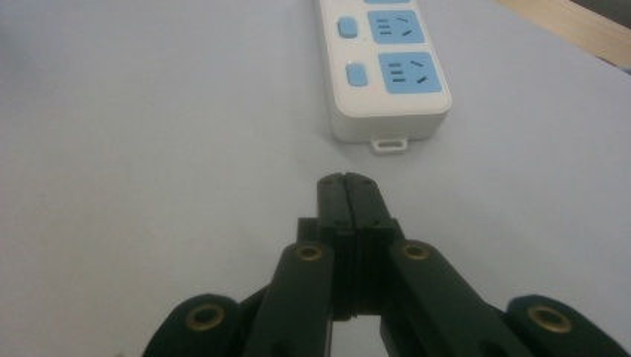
farther one between point x=338, y=246 and point x=613, y=329 = Point x=613, y=329.
lens-to-power strip at x=387, y=63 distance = 204 millimeters.
point x=26, y=284 camera depth = 162 millimeters.
estimated depth of point x=381, y=112 = 187 millimeters.
closest between point x=191, y=177 and point x=188, y=60 = Point x=191, y=177.
lens-to-point x=267, y=133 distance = 211 millimeters.
spatial distance point x=191, y=177 to the power strip at x=387, y=63 = 141 millimeters.
